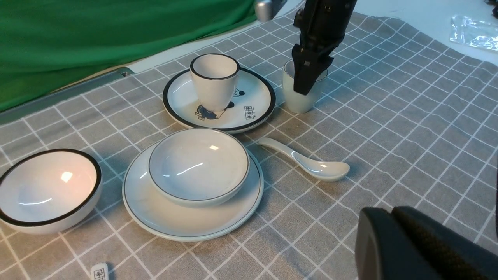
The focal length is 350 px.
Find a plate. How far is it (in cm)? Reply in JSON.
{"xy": [248, 112], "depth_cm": 59.4}
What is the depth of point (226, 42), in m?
0.77
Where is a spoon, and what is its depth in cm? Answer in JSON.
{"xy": [329, 171], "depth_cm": 49.9}
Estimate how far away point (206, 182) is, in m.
0.46
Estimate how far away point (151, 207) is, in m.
0.43
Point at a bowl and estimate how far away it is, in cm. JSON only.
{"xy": [51, 189], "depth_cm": 42.4}
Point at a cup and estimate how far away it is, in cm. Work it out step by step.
Position in the image: (215, 68)
Edges: (214, 53), (214, 111)
Size in pixels = 111 − 53 = 58 px
True size ≈ 9.4 cm
Depth = focal length × true size / size in pixels = 350 × 9.4 / 58 = 56.7 cm
